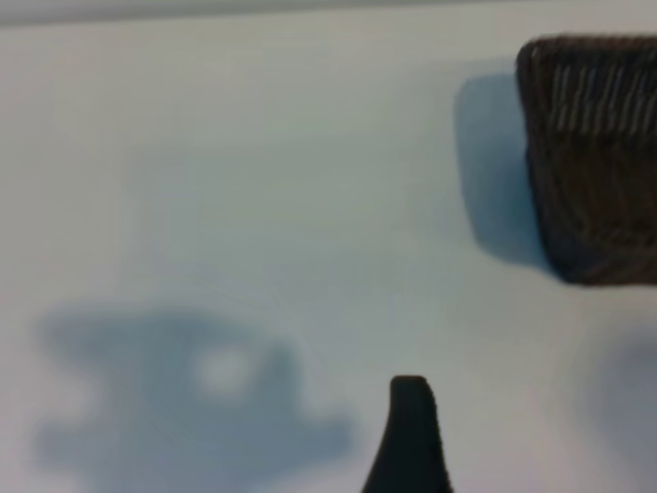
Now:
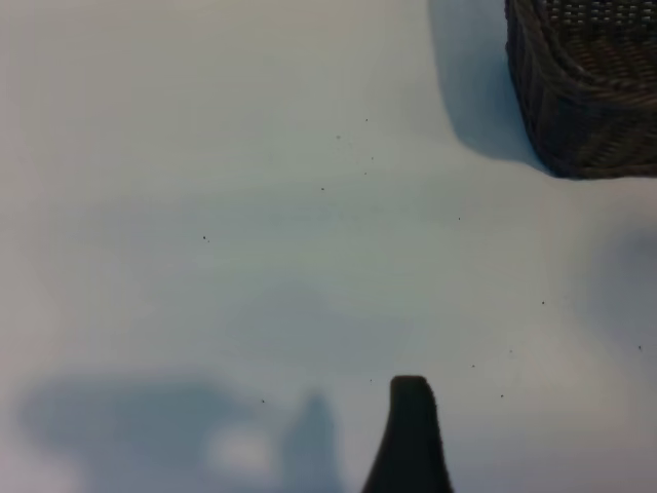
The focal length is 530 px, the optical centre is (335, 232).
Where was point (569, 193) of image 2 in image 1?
[577, 301]
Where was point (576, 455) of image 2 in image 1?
out of view
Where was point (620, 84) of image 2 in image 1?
[621, 233]
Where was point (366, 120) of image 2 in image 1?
[394, 223]
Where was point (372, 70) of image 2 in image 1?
[400, 170]
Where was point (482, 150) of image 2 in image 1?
[499, 255]
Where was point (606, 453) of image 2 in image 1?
out of view
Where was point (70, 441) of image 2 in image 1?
out of view
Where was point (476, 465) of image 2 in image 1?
out of view
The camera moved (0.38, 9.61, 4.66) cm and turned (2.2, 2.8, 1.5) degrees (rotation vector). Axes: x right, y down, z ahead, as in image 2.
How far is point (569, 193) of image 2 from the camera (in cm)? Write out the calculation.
Same point in image 1: (577, 301)
Lens distortion: small
With the camera's turn undone = (577, 301) rotated by (-2.2, -2.8, -1.5) degrees = (550, 314)
Disparity in y = 314 - 193 = 121 px
Pixels from centre = 314 - 232 = 82 px
Depth = (focal length · move down - pixels from centre · move ahead) / disparity = (530 · 9.61 - 82 · 4.66) / 121 = (5093.3 - 382.12) / 121 = 4711.18 / 121 = 38.9 cm
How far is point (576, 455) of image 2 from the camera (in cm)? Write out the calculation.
Same point in image 1: out of view, so can't triangulate
Estimated depth ≈ 29.9 cm
